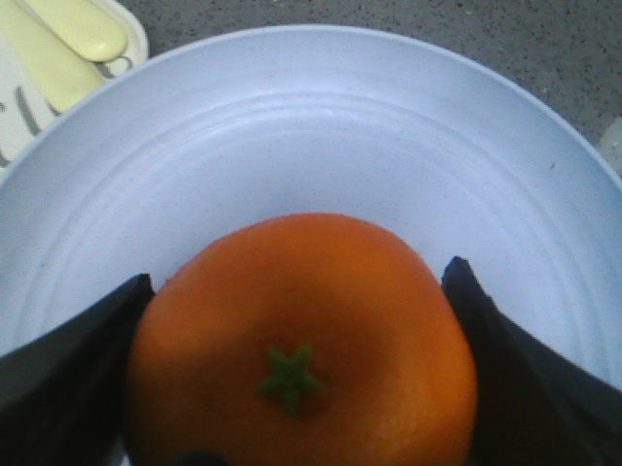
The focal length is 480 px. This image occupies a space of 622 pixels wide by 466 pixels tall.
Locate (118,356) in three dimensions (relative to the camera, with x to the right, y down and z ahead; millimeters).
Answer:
(-36, 27, 89)

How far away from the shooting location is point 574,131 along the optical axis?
0.550ft

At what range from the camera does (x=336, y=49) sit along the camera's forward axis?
0.604 feet

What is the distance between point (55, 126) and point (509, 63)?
0.186 metres

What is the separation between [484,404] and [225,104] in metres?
0.140

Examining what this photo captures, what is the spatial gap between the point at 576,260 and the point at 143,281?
0.466 feet

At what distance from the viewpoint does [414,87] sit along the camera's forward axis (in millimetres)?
186

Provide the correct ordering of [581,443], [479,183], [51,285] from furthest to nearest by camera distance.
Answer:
[479,183]
[51,285]
[581,443]

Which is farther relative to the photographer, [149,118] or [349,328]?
[149,118]

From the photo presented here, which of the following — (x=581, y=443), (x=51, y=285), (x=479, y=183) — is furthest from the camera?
(x=479, y=183)

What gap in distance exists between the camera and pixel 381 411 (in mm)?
75

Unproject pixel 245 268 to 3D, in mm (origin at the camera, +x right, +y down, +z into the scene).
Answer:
(-12, 11, 88)

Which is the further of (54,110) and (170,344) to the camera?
(54,110)

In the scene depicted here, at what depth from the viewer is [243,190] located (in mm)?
181

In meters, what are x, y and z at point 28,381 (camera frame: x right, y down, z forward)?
(-0.040, 0.024, 0.068)

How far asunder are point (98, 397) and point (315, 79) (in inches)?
5.56

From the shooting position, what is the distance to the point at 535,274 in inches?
6.61

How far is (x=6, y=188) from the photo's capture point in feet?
0.500

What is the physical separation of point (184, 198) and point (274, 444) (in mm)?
120

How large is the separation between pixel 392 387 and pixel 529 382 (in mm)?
23

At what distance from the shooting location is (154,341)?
86 millimetres

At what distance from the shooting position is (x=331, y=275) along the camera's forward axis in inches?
3.38

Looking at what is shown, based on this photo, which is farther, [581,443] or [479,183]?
[479,183]
